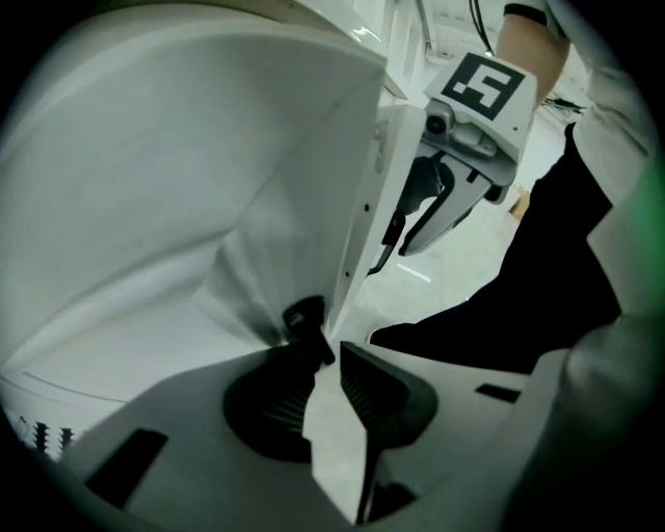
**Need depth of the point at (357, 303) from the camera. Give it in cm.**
70.1 cm

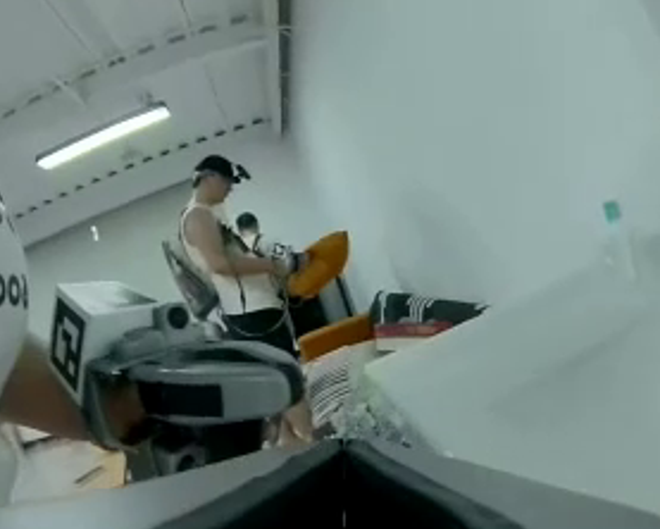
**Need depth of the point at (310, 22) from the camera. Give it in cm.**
190.5 cm

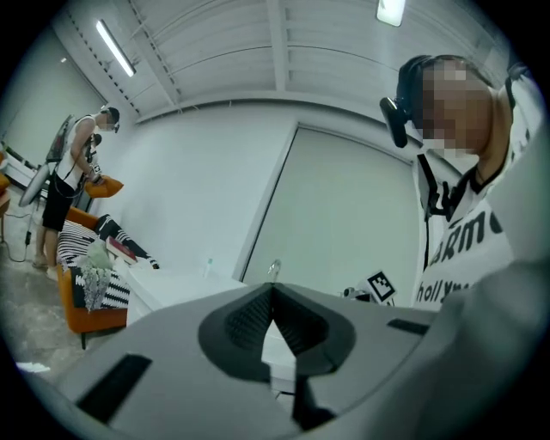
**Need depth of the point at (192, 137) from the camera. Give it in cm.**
127.5 cm

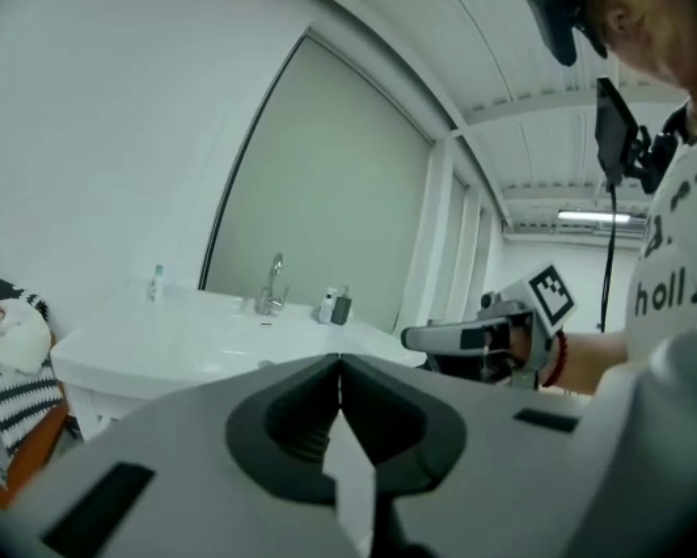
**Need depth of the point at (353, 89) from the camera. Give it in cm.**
105.8 cm

